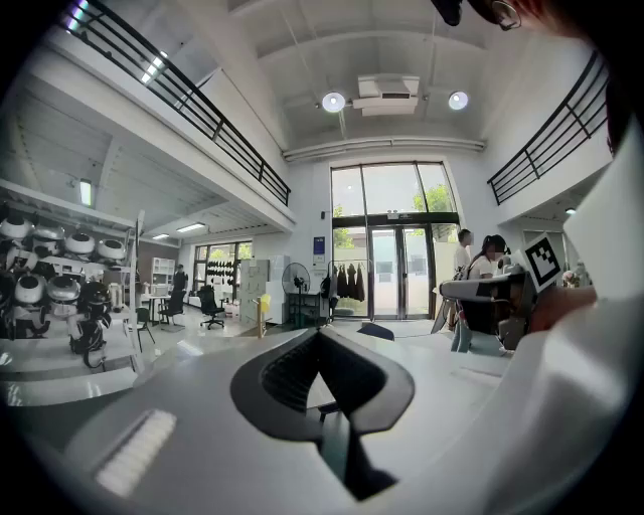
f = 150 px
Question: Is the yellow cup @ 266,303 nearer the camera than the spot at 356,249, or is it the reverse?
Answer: the yellow cup @ 266,303

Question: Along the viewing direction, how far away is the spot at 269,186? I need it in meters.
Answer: roughly 3.433 meters

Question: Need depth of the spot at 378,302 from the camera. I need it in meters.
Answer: roughly 3.600 meters

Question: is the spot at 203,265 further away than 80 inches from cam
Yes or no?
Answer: yes

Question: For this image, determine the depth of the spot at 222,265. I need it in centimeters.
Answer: roughly 500.2 centimeters

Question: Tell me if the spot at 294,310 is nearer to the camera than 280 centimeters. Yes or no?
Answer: no

